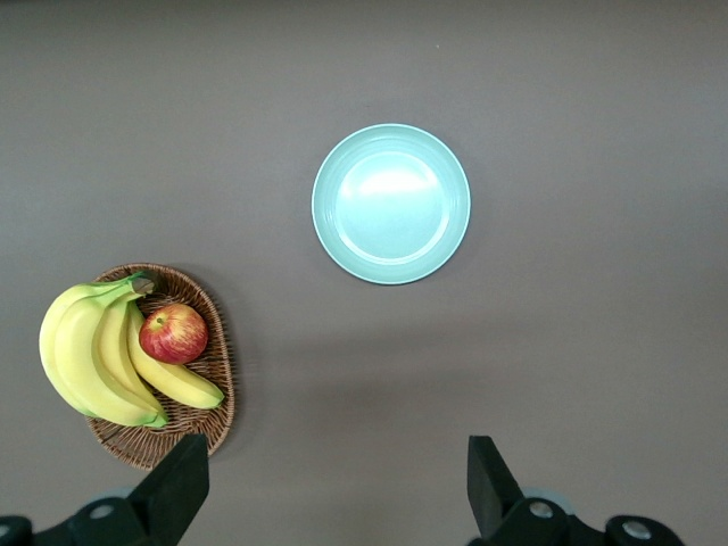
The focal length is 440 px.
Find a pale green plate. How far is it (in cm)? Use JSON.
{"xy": [390, 201], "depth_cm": 56.7}
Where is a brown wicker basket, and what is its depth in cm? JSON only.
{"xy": [216, 377], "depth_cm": 58.4}
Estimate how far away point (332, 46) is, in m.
0.557
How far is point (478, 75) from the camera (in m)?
0.554
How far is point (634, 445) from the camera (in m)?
0.587
